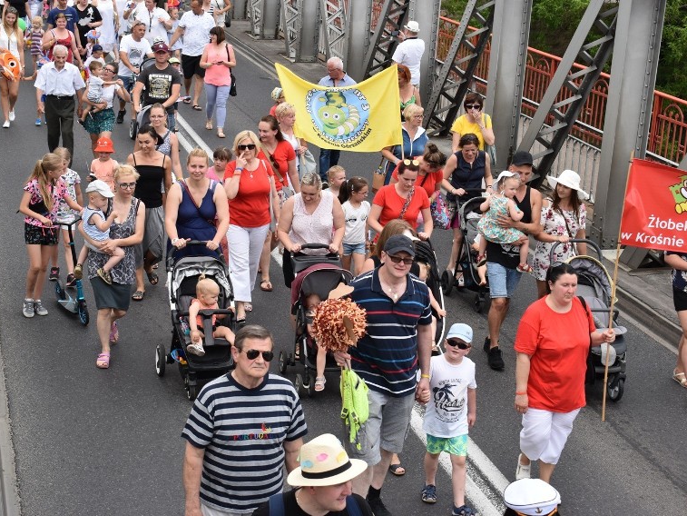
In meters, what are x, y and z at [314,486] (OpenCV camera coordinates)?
(-0.14, 1.06, 5.50)

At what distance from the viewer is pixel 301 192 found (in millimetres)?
11232

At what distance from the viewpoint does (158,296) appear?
12844 mm

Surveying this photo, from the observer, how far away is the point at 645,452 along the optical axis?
9.72m

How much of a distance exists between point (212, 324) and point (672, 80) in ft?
51.7

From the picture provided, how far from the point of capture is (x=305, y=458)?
5.58m

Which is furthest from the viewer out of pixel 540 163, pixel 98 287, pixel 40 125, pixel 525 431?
pixel 40 125

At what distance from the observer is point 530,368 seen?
859 cm

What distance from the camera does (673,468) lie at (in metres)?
9.48

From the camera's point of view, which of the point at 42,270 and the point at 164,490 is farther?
the point at 42,270

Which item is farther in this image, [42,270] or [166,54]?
[166,54]

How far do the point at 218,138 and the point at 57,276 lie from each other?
7229 mm

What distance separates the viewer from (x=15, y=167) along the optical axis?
17539mm

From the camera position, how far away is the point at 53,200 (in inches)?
467

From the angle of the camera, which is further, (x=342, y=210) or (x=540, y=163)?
(x=540, y=163)

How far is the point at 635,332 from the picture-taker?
12.5m

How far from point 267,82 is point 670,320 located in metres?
14.1

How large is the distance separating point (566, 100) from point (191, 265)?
7136 mm

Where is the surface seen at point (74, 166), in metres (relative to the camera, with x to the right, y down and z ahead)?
(-4.08, -1.38, 17.91)

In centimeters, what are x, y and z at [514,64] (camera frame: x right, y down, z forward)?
(250, -284, 1732)

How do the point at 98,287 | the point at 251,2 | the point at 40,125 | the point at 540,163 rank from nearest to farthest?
the point at 98,287 → the point at 540,163 → the point at 40,125 → the point at 251,2

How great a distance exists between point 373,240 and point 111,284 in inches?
107

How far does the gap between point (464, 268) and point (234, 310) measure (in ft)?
9.41
